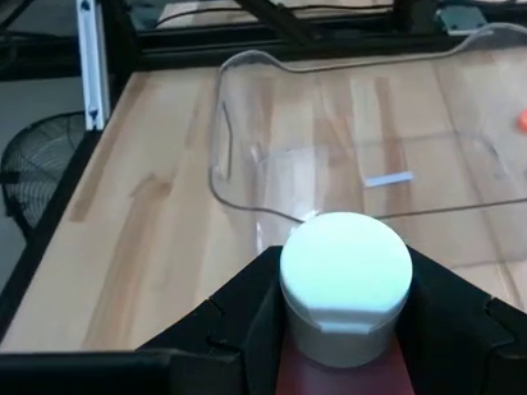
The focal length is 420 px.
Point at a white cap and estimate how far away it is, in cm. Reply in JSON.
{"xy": [347, 269], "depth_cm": 9.0}
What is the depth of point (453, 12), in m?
0.51
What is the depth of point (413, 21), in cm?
48.6
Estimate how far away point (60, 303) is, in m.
0.32
